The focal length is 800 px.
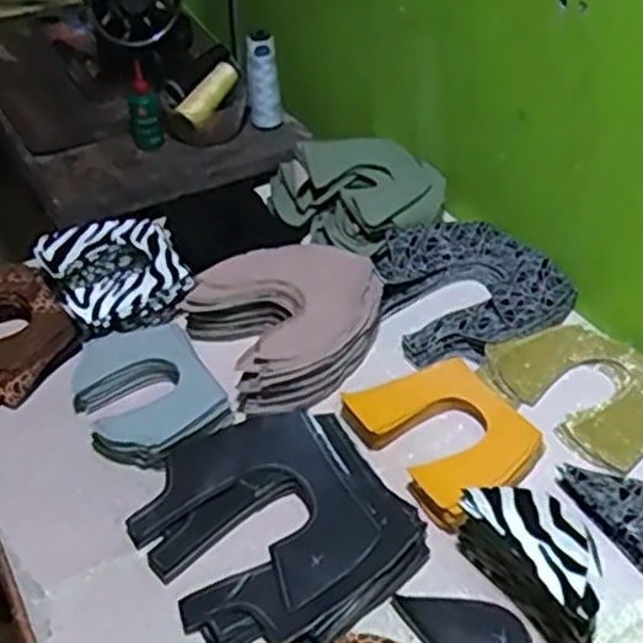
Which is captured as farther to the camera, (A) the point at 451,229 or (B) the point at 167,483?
(A) the point at 451,229

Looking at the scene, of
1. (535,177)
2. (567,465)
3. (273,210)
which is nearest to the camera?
(567,465)

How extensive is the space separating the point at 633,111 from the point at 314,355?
1.160ft

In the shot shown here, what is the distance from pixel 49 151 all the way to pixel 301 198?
407 millimetres

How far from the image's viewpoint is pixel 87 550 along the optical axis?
0.64m

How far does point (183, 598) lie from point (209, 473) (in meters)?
0.11

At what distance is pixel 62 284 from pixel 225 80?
1.347ft

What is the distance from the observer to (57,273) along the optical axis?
0.85 meters

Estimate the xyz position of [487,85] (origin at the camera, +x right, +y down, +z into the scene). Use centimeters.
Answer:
(17.2, -24.5, 84.4)

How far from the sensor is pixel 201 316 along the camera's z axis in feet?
2.65

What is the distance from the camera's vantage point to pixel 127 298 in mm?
807

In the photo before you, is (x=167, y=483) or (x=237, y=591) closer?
(x=237, y=591)

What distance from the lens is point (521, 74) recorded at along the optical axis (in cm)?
79.3

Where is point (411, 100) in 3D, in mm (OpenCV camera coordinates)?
(107, -264, 969)

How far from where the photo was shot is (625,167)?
0.74 m

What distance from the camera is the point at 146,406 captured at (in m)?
0.72

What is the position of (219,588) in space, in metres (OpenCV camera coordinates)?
(-0.077, 0.201, 0.600)

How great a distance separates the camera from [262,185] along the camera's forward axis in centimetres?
100.2

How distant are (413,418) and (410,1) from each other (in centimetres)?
48.8

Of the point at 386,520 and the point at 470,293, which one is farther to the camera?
the point at 470,293

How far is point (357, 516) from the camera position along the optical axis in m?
0.63

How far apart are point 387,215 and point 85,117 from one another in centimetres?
49.6

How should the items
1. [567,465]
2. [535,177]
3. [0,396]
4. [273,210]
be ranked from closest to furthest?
[567,465] < [0,396] < [535,177] < [273,210]
